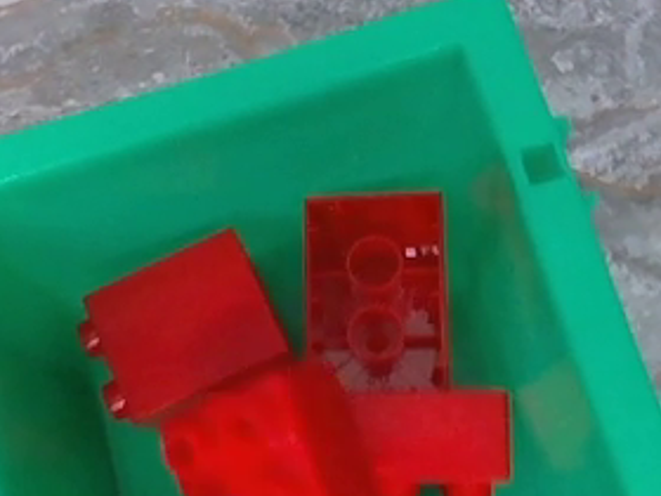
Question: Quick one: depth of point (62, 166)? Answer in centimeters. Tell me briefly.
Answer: Along the camera's viewing axis, point (62, 166) is 16.7 centimeters out.

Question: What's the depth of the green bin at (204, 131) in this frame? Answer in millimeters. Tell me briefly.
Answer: The estimated depth of the green bin at (204, 131) from the camera is 169 millimeters.

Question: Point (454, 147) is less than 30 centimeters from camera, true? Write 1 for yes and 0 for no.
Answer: 1

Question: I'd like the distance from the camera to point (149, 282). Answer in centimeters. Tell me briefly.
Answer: Point (149, 282) is at a depth of 20.5 centimeters.

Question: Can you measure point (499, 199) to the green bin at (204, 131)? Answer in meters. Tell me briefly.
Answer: As the crow flies, point (499, 199) to the green bin at (204, 131) is 0.055 meters.

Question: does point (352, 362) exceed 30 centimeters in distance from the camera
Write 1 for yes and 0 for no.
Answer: 0

